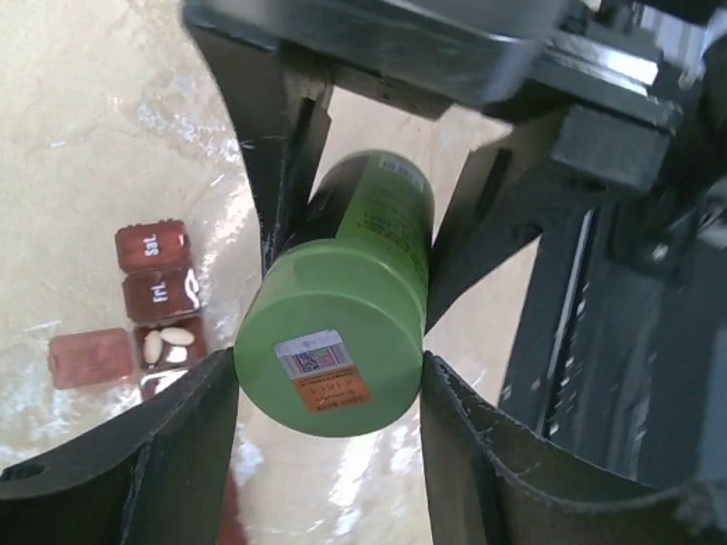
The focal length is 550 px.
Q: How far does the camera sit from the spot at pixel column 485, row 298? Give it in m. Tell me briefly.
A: Roughly 0.38 m.
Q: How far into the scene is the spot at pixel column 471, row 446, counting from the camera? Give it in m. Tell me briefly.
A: About 0.09 m.
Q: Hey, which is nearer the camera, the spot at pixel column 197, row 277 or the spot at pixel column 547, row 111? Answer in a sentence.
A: The spot at pixel column 547, row 111 is closer.
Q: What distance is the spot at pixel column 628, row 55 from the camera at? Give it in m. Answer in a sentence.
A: It's about 0.11 m away.
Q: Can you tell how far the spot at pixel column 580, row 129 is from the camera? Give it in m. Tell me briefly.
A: Maybe 0.10 m.
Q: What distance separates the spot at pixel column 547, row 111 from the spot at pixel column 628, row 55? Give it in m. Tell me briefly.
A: Somewhere around 0.02 m.
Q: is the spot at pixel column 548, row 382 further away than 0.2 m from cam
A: Yep
